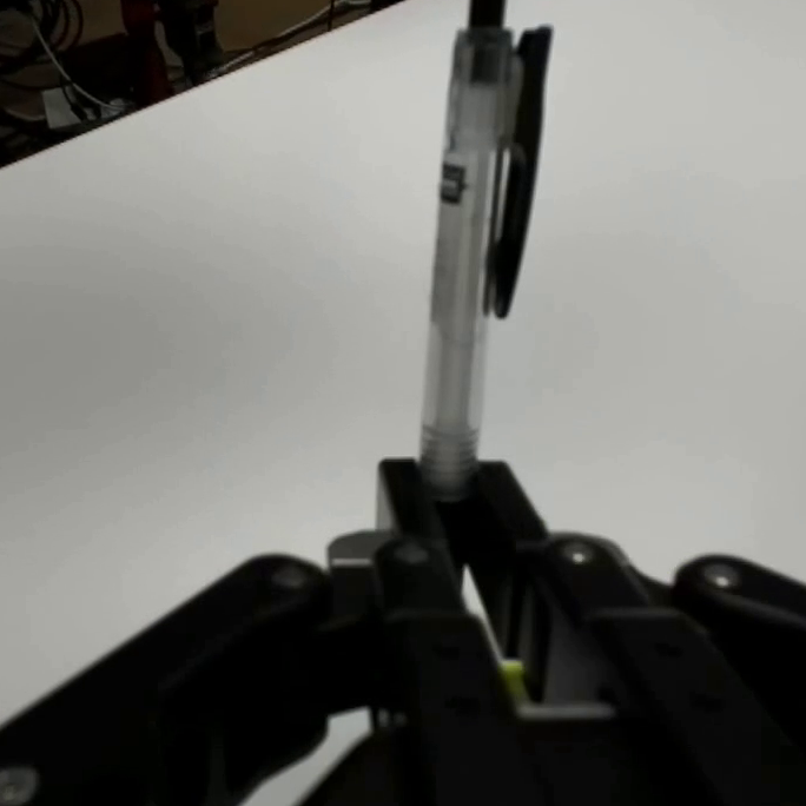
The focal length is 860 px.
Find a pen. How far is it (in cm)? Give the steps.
Pixel: (491, 99)
Opposite edges: (436, 242), (520, 251)
Apparent size = sqrt((520 - 436)^2 + (251 - 242)^2) = 84 px
Actual size: about 1.5 cm
Distance = focal length * actual size / apparent size = 860 * 1.5 / 84 = 15.4 cm
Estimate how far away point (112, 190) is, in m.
0.396
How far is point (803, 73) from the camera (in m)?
0.436
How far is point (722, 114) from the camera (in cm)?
42.0
